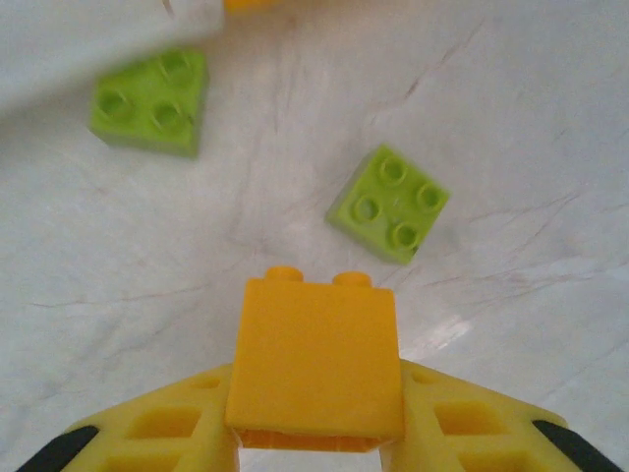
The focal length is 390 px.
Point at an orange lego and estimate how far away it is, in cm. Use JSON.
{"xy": [317, 376], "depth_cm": 7.2}
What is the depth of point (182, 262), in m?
0.14
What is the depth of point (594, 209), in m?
0.17
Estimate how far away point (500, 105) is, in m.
0.17
